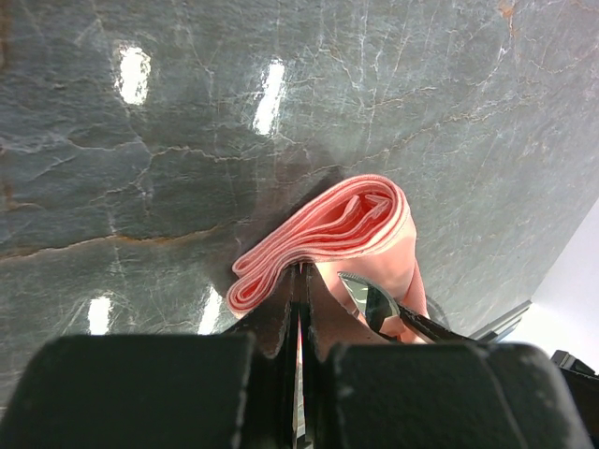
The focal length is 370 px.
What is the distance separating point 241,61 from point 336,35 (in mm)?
35

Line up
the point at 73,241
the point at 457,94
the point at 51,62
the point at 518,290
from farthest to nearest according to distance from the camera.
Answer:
1. the point at 518,290
2. the point at 457,94
3. the point at 73,241
4. the point at 51,62

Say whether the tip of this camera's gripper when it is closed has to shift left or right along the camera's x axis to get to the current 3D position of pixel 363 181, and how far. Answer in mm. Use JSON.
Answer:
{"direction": "right", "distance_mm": 25}

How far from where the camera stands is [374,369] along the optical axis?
0.109 feet

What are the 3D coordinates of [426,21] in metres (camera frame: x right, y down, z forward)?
(0.046, -0.078, 0.139)

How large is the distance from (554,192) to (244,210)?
0.412 metres

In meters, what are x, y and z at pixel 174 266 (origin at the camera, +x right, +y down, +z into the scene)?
(-0.043, 0.013, 0.120)

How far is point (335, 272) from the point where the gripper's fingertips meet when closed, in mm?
21

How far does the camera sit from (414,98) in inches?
6.18

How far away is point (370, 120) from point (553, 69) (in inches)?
6.86

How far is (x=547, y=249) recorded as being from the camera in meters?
0.557

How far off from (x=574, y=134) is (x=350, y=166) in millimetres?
307

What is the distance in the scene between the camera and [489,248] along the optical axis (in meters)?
0.349

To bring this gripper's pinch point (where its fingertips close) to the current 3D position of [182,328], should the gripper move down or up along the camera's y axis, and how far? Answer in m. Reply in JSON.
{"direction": "down", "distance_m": 0.020}

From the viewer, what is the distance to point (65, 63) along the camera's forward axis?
0.249 feet

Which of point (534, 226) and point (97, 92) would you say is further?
point (534, 226)

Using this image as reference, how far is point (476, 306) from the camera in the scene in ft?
1.433

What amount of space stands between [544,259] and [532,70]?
471 mm

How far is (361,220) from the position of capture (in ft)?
0.471

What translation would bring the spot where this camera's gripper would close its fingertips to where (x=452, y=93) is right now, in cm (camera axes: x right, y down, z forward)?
(7.2, -8.2, 2.5)

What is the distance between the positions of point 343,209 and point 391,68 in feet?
0.186

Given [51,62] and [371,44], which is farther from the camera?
[371,44]

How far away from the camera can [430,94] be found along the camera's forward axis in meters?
0.164

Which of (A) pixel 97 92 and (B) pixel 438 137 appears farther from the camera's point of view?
(B) pixel 438 137

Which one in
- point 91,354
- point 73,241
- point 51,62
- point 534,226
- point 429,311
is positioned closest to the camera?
point 91,354

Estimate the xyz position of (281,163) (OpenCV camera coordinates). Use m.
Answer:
(-0.008, -0.022, 0.128)

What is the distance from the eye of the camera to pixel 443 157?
200mm
